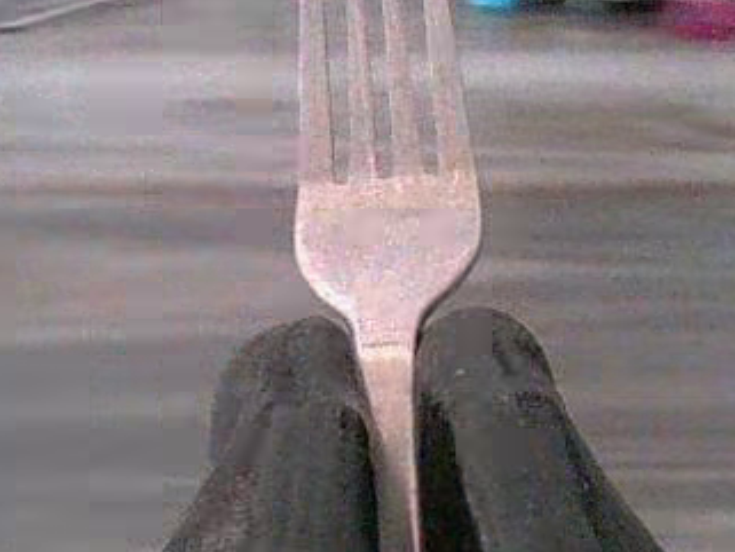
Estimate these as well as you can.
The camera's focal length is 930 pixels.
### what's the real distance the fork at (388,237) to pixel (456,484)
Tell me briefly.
Around 4.8 cm.

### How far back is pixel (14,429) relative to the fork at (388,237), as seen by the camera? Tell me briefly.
Looks like 8.6 cm.

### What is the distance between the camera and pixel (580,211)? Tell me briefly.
Maybe 28.7 cm.

